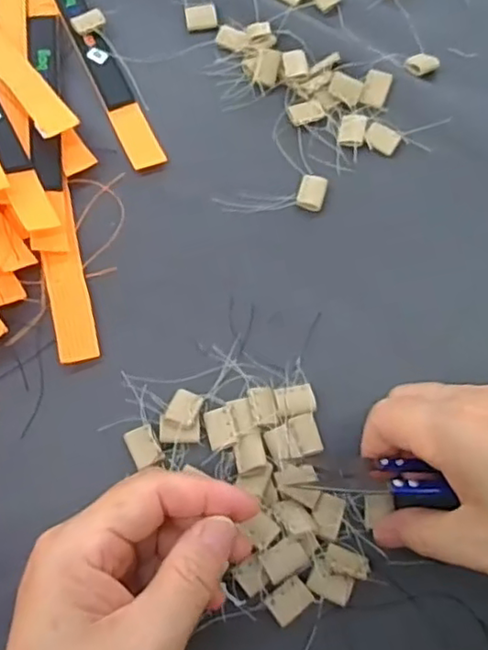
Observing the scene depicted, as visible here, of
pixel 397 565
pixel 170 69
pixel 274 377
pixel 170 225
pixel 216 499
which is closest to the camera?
pixel 216 499

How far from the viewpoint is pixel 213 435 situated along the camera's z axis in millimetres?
311

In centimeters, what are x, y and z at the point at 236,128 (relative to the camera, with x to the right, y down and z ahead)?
(-0.5, -11.7, 37.8)

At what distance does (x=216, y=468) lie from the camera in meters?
0.302

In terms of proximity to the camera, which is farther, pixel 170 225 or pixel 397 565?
pixel 170 225

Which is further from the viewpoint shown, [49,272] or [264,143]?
[264,143]

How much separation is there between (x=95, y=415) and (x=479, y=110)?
0.285 metres

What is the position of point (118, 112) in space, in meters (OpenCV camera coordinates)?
(-0.077, -0.130, 0.385)

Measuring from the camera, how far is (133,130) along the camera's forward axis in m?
0.379

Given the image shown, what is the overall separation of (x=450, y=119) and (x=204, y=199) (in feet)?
0.509

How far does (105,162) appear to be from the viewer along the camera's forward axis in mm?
370

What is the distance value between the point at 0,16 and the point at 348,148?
23.5cm

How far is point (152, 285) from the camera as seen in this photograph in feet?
1.131

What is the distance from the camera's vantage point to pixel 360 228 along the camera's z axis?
362mm

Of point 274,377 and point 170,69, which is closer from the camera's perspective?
point 274,377

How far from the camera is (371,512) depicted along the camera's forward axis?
0.987ft

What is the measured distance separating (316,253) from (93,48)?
197mm

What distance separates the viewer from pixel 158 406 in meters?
0.318

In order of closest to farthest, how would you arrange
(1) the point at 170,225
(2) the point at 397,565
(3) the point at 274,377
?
(2) the point at 397,565 < (3) the point at 274,377 < (1) the point at 170,225

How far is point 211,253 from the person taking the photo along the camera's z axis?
1.156ft

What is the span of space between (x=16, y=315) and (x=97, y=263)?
0.053 meters

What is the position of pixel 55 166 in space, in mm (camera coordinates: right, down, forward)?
(-109, -91, 359)

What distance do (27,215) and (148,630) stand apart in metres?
0.224
